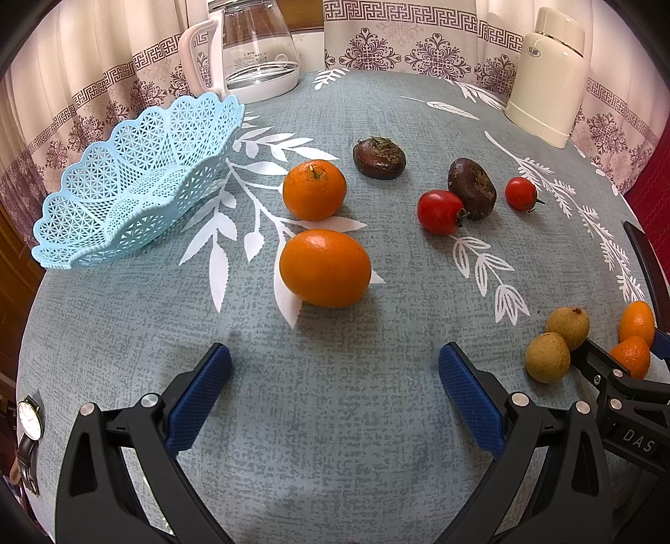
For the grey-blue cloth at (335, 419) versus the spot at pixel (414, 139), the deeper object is the spot at pixel (414, 139).
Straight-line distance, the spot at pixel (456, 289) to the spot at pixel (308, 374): 3 in.
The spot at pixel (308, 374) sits 4 in from the camera.
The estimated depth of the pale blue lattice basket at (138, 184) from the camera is 8 in.
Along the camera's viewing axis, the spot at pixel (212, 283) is 5 in out.
